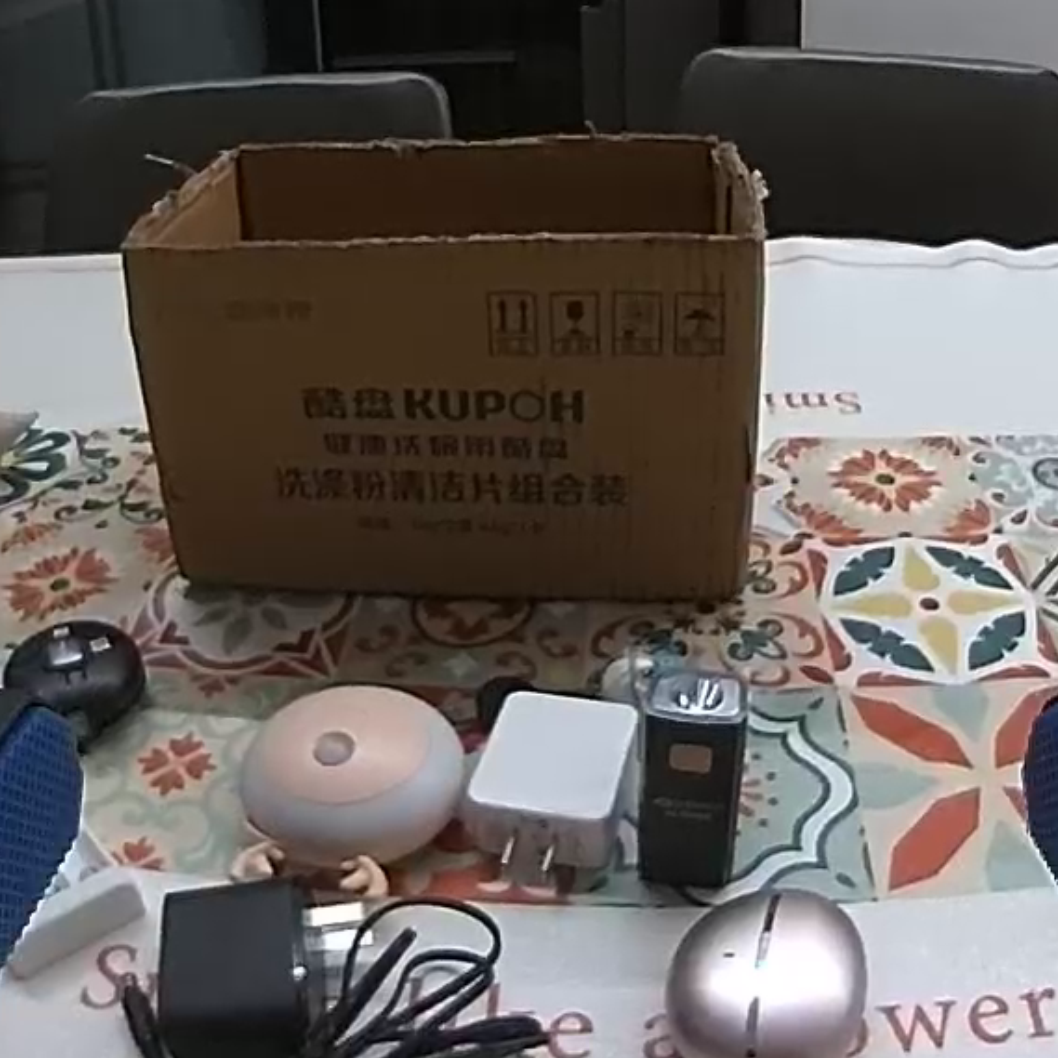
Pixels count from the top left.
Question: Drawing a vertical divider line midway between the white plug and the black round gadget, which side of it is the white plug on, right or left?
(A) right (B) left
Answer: (A)

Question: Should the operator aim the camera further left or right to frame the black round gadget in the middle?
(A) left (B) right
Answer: (A)

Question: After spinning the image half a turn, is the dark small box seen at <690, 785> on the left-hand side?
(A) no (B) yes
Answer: (B)

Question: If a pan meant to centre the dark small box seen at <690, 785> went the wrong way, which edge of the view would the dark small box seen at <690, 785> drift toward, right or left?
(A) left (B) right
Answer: (B)

